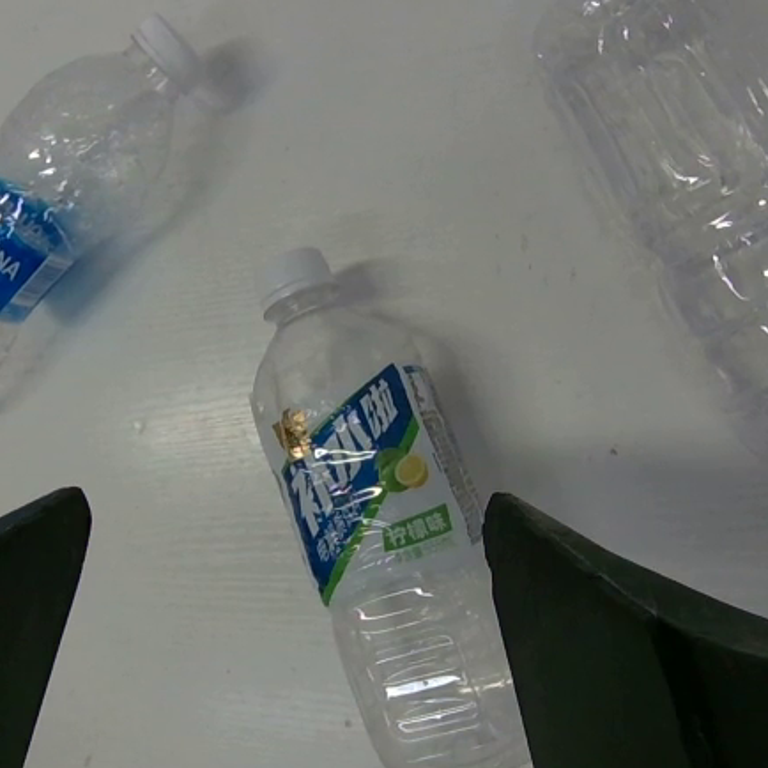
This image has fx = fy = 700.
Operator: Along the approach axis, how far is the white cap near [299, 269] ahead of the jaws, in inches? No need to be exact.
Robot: Close to 5 inches.
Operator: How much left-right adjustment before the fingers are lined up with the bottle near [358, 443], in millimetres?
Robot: Roughly 22 millimetres right for the bottle near [358, 443].
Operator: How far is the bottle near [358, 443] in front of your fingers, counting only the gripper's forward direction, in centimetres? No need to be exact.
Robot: 6 centimetres more.
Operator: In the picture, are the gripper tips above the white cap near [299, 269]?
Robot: No.
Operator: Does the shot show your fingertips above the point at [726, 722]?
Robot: Yes.
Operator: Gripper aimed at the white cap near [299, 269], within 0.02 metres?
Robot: No
